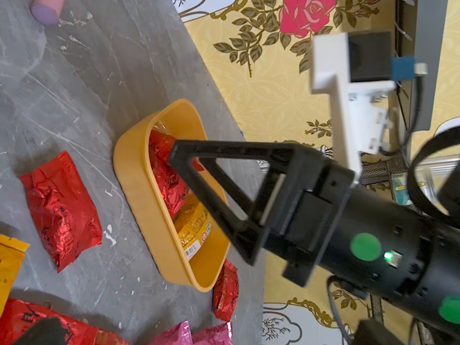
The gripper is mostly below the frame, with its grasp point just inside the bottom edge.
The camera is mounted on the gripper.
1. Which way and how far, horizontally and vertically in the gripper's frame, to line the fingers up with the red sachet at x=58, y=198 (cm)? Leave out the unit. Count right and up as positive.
-13.2, -6.6
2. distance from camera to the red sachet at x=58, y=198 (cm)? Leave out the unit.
28.1
